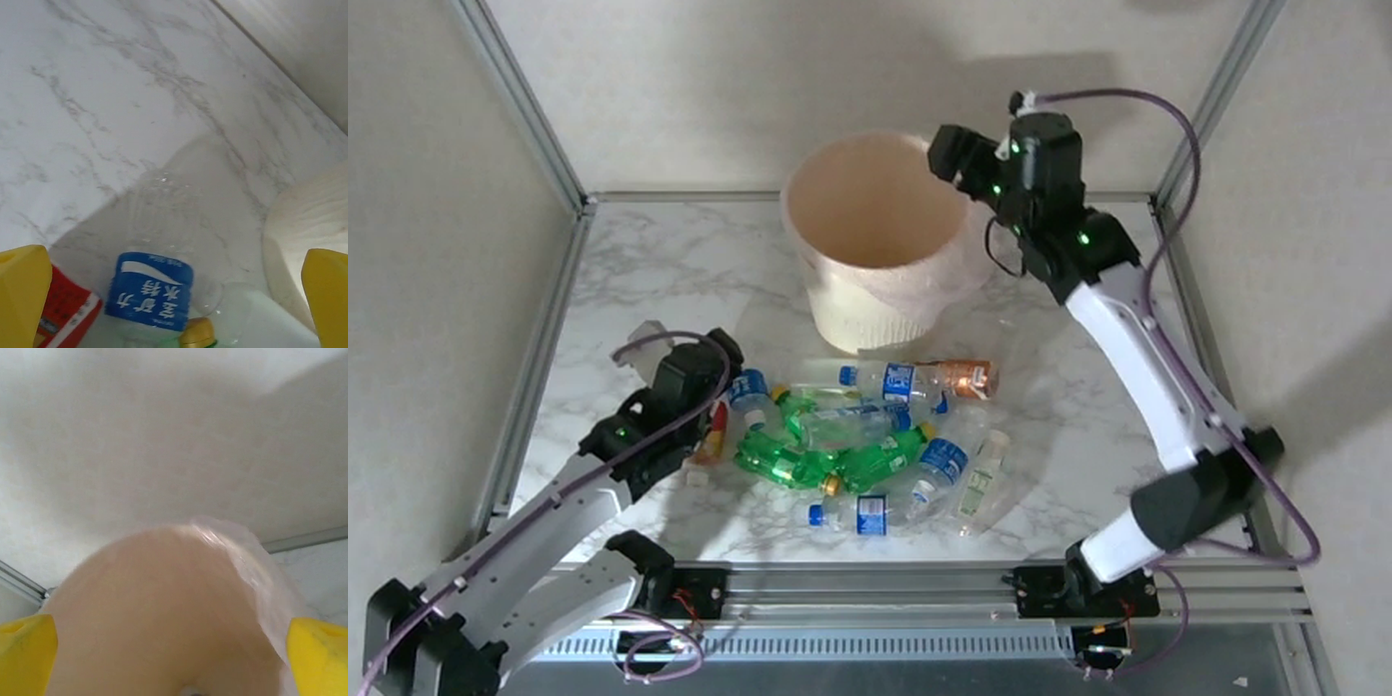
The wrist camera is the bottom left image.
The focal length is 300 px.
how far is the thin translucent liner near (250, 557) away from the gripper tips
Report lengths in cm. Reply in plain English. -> Straight-line range from the fingertips to the thin translucent liner near (250, 557): 13.8 cm.
